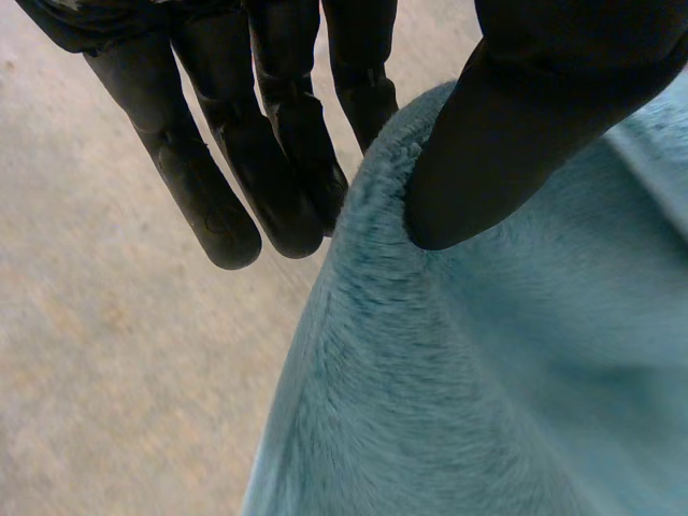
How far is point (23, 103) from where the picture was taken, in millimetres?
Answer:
623 mm
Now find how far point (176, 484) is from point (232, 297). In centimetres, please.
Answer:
29.0 cm
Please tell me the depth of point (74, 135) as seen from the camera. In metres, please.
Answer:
0.637 m
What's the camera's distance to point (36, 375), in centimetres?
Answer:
58.9 cm
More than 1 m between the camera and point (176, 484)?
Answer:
nope
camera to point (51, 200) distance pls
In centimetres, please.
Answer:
61.9 cm
